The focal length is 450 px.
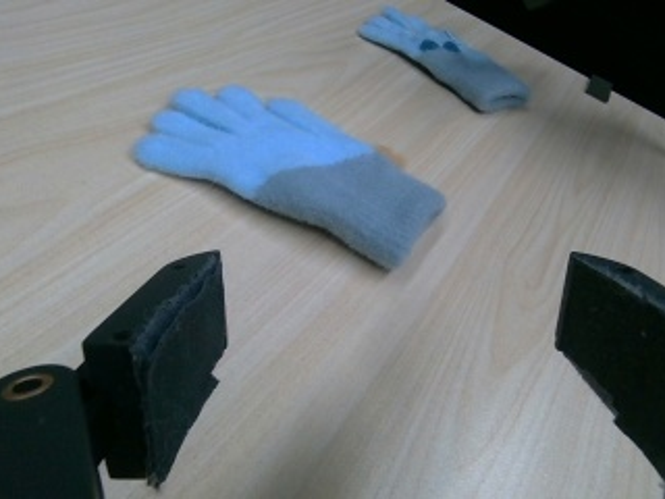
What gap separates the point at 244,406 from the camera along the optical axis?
5.46 inches

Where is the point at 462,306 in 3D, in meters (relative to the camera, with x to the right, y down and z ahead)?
(0.054, 0.024, 0.186)

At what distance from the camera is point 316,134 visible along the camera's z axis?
0.730 ft

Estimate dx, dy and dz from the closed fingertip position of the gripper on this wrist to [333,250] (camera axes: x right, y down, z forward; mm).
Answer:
(-14, -7, 76)

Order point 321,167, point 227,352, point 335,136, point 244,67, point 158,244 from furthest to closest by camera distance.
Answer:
1. point 244,67
2. point 335,136
3. point 321,167
4. point 158,244
5. point 227,352

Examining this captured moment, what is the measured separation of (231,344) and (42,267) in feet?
0.22

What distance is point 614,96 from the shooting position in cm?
38.7

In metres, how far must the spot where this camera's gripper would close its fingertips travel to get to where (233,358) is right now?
0.07

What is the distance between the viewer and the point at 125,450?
68 mm

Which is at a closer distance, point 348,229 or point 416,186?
point 348,229

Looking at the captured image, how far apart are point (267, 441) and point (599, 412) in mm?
126

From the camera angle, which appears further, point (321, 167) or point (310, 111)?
point (310, 111)

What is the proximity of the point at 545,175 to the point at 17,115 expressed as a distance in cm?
27.5

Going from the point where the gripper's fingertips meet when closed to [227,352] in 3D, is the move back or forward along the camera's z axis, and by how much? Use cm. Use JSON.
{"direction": "forward", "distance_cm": 3.6}

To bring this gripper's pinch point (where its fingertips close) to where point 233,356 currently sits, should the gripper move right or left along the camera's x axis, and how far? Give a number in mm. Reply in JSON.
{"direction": "left", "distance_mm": 47}

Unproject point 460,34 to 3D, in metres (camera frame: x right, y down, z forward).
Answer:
(0.112, -0.188, 0.387)

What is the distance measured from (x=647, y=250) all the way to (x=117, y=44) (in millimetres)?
315

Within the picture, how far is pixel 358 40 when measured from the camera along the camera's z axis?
32.7 cm

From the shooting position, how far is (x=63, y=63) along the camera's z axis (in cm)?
22.4

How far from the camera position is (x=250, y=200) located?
7.40 inches

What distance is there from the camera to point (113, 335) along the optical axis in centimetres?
6.5

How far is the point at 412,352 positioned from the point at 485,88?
212 millimetres

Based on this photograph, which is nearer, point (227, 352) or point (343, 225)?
point (227, 352)

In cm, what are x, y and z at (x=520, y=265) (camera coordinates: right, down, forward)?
(9.0, 0.7, 21.2)

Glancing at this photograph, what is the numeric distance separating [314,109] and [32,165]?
0.14m

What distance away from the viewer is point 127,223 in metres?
0.17

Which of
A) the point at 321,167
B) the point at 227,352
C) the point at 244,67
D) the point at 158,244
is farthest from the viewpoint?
the point at 244,67
